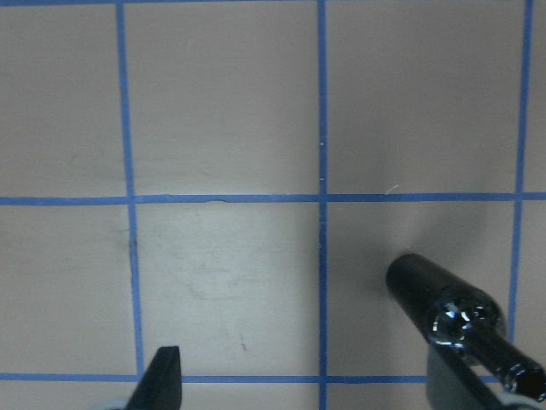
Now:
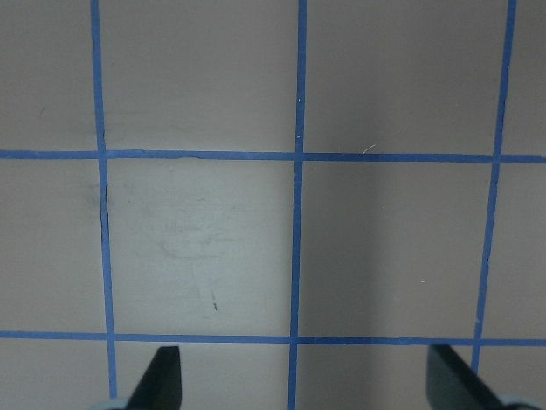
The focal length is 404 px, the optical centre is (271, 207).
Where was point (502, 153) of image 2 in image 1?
[524, 191]
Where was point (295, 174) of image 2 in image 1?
[320, 215]
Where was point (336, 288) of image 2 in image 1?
[363, 327]
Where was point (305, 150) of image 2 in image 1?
[329, 192]
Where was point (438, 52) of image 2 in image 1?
[458, 94]
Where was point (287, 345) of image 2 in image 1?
[317, 385]
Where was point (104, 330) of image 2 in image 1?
[134, 372]
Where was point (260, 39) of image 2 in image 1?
[284, 87]
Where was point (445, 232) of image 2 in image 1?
[471, 269]
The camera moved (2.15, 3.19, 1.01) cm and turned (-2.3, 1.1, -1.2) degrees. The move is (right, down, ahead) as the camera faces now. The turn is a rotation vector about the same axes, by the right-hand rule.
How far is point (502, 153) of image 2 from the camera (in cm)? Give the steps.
Same point in image 1: (524, 191)
Lens distortion: small
With the camera's turn undone = (524, 191) rotated by (2.3, -1.1, 1.2) degrees = (514, 180)
Disparity in y = 180 - 153 = 27 px
Pixels from centre = 180 - 207 = -27 px
Depth = (focal length · move down - pixels from centre · move ahead) / disparity = (404 · 3.19 - (-27) · 1.01) / 27 = (1288.76 - (-27.27)) / 27 = 1316.03 / 27 = 48.7 cm
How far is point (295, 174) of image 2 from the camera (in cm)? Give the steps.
Same point in image 1: (320, 215)
Lens distortion: small
With the camera's turn undone = (320, 215) rotated by (2.3, -1.1, 1.2) degrees = (312, 200)
Disparity in y = 200 - 174 = 26 px
Pixels from centre = 200 - 207 = -7 px
Depth = (focal length · move down - pixels from centre · move ahead) / disparity = (404 · 3.19 - (-7) · 1.01) / 26 = (1288.76 - (-7.07)) / 26 = 1295.83 / 26 = 49.8 cm
